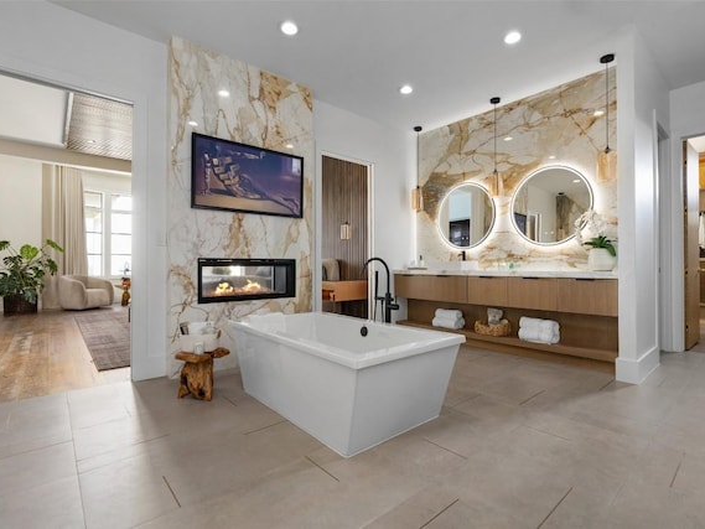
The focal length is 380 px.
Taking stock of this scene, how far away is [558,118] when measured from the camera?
13.7 ft

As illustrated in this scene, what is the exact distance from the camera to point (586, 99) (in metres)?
3.93

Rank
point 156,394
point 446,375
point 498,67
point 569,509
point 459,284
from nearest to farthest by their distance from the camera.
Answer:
point 569,509, point 446,375, point 156,394, point 498,67, point 459,284

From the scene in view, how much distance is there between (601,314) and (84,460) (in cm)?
389

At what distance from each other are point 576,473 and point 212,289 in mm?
3129

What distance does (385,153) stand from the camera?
5425 mm

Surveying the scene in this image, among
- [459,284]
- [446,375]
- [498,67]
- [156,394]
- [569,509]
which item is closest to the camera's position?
[569,509]

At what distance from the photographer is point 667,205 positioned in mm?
4145

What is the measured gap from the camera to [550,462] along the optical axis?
1.83 metres

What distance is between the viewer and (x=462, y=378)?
10.5ft

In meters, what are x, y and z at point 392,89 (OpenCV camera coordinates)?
(0.46, -2.01, 4.32)

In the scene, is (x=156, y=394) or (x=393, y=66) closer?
(x=156, y=394)

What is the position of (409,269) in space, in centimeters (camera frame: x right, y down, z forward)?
(81, 7, 525)

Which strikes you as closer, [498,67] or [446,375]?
[446,375]

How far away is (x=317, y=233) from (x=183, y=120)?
6.01ft

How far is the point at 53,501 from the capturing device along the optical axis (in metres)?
1.65

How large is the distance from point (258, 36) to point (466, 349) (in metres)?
3.77

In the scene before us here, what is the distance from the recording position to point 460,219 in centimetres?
521

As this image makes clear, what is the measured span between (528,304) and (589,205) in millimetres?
1299

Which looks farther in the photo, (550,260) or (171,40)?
(550,260)

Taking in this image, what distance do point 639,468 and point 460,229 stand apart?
3.77m

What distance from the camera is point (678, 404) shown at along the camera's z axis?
255cm

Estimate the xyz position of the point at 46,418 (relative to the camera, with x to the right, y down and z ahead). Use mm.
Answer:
(-1957, 985, 2512)
